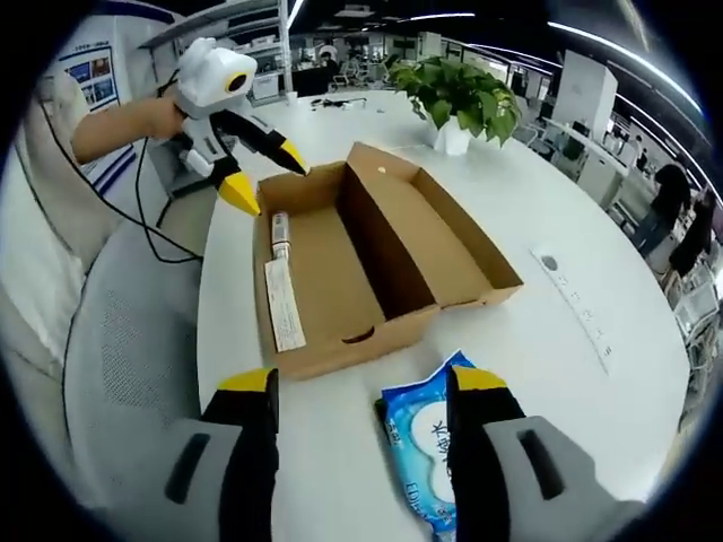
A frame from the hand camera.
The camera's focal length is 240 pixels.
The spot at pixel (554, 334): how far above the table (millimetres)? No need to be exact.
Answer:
About 0 millimeters.
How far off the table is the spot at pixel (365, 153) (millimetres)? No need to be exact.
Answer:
About 96 millimeters.
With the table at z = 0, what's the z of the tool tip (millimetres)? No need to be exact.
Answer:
About 130 millimeters.
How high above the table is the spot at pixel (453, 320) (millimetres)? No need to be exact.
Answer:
About 0 millimeters.
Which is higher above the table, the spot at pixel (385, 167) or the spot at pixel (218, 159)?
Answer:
The spot at pixel (218, 159).
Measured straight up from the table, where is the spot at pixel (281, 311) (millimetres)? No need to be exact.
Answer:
About 64 millimeters.
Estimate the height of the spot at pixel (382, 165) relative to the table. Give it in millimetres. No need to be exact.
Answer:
About 69 millimeters.
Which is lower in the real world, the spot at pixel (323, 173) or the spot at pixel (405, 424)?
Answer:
The spot at pixel (405, 424).
